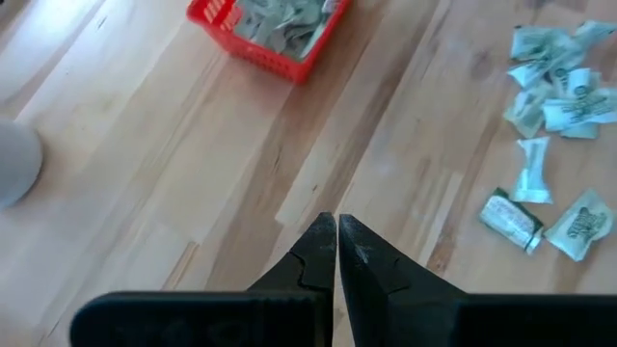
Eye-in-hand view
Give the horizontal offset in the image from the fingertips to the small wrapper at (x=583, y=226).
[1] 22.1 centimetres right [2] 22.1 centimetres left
[1]
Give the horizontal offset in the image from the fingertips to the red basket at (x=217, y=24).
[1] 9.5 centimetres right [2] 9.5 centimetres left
[2]
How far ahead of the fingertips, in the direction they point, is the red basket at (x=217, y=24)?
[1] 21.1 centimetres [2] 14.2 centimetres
[1]
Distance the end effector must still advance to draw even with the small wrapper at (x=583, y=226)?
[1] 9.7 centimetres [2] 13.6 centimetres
[2]
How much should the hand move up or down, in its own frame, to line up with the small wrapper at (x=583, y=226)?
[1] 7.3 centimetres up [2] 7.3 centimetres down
[2]
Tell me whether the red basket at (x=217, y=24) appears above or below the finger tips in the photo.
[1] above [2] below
[1]
